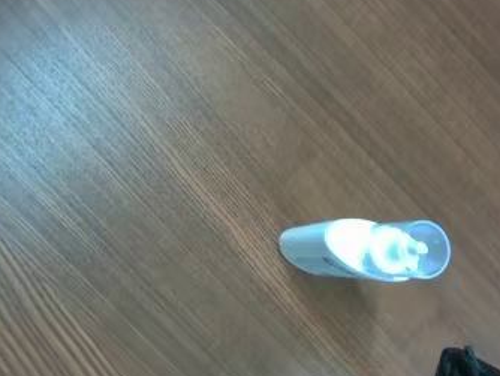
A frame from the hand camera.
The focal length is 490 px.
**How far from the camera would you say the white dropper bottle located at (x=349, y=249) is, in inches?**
Roughly 11 inches.

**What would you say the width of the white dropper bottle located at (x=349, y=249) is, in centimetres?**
3 centimetres wide.

